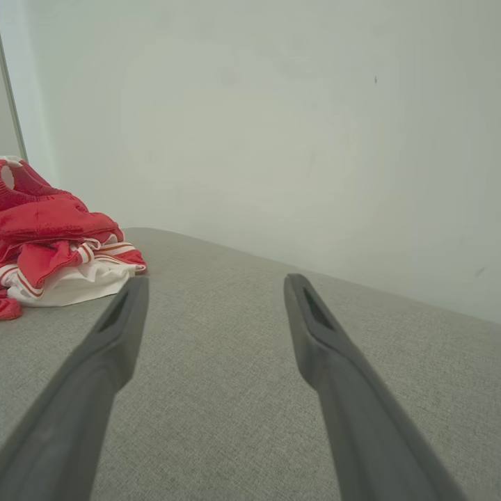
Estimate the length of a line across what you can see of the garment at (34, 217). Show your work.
Real span ≈ 17.3 cm
Edges: (20, 159), (57, 306)
Apparent span = √((57 - 20)² + (306 - 159)²) = 152 px
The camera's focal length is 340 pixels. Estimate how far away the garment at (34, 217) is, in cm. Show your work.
Depth = focal length × real span / apparent span = 340 × 17.3 / 152 = 38.7 cm
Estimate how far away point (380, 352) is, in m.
0.302
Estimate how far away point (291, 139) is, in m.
0.586
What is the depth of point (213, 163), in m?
0.707
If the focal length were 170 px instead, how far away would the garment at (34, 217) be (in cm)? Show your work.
Depth = focal length × real span / apparent span = 170 × 17.3 / 152 = 19.3 cm
